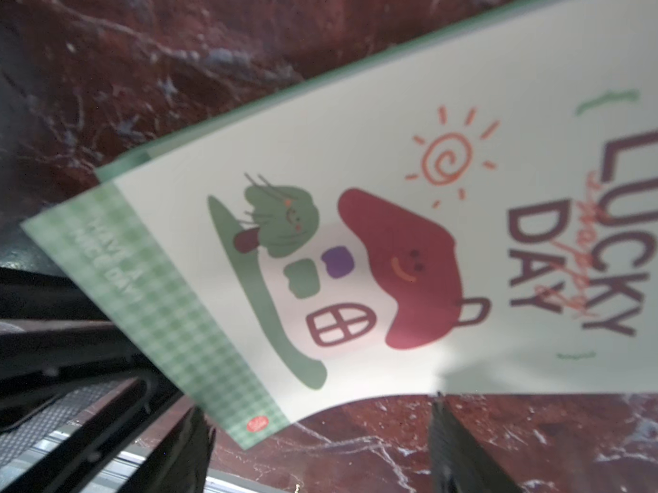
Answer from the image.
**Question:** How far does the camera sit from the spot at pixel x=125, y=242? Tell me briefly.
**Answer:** Maybe 6.8 cm.

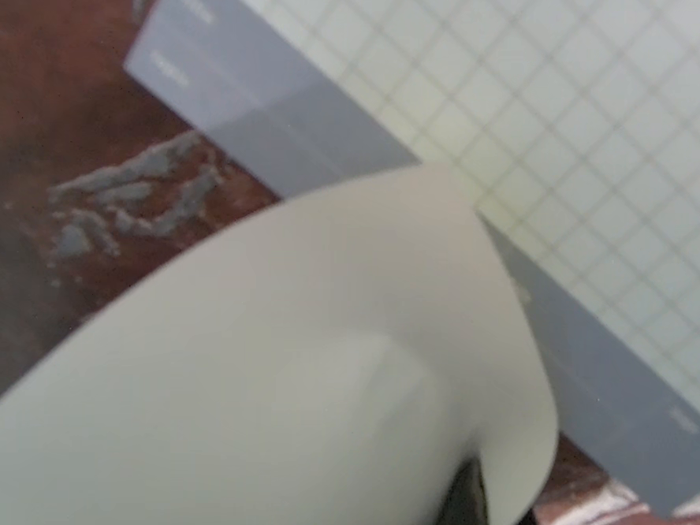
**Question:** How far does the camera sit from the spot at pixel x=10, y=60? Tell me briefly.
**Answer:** Maybe 8.8 cm.

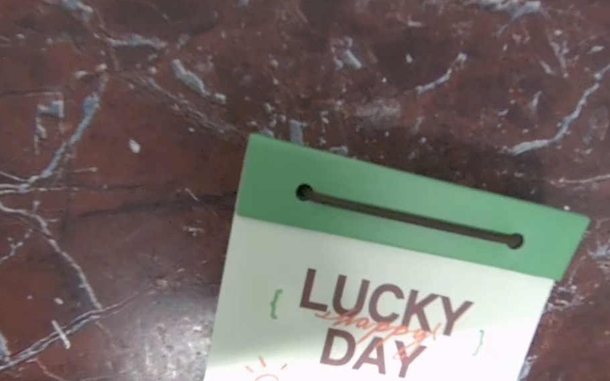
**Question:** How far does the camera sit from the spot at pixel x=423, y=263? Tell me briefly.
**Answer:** Maybe 11.9 cm.

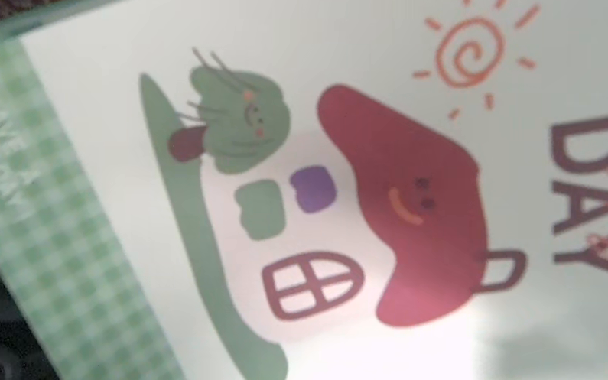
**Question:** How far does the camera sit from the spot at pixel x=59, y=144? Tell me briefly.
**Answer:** Maybe 7.9 cm.

